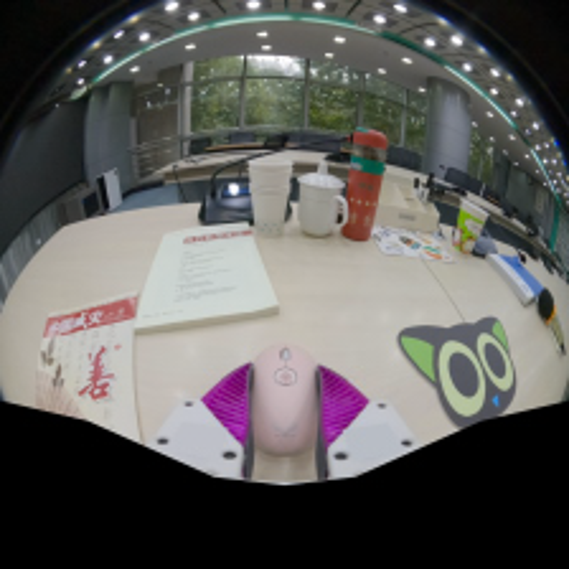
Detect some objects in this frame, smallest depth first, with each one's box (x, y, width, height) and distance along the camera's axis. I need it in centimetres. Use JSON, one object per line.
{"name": "white paper document", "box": [135, 224, 144, 106], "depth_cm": 29.9}
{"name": "red bottle", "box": [343, 127, 46, 114], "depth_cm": 31.3}
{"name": "white lidded mug", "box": [297, 163, 51, 73], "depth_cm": 35.6}
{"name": "white paper cup", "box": [251, 191, 39, 45], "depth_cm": 37.9}
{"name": "sticker sheet", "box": [373, 226, 82, 36], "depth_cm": 43.9}
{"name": "black conference microphone", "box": [198, 135, 155, 89], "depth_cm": 45.3}
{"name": "beige box", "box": [376, 183, 63, 51], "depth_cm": 47.2}

